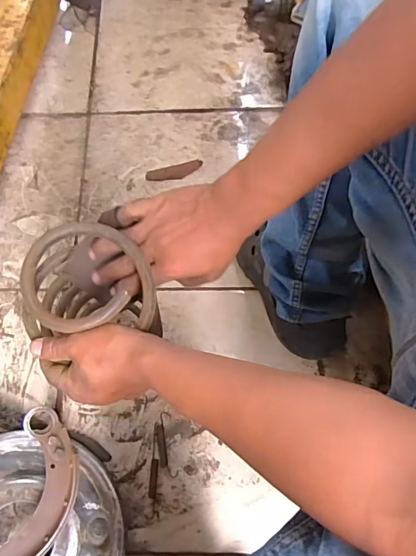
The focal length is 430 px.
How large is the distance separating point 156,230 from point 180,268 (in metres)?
0.041

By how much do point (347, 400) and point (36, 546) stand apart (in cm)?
43.4

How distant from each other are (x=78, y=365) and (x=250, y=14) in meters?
0.969

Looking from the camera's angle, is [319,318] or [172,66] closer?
[319,318]

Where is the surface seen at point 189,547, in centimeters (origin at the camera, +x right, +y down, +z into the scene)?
(-2.5, 36.2, 53.8)

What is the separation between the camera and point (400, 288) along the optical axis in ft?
1.374

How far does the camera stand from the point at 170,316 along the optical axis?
70.7cm

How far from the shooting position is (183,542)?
0.541 meters

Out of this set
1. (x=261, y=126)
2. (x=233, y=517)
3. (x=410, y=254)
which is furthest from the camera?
(x=261, y=126)

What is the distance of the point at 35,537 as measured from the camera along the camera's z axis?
1.535 feet

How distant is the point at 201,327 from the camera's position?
2.307 ft

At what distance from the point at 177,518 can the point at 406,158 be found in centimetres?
49.7

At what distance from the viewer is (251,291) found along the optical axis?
28.81 inches

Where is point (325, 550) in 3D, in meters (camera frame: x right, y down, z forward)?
(0.062, 0.144, 0.216)

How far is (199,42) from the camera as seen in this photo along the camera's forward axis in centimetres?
103.3

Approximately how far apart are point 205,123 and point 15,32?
36.4 centimetres

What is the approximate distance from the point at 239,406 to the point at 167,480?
369 millimetres

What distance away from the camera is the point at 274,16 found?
1044mm

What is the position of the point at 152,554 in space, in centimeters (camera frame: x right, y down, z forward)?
(-7.5, 37.0, 53.0)

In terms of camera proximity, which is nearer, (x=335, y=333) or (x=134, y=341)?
(x=134, y=341)

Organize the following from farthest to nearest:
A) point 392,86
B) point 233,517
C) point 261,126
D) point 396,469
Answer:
point 261,126
point 233,517
point 392,86
point 396,469

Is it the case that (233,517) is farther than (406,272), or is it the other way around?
(233,517)

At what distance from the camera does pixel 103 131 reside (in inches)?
35.34
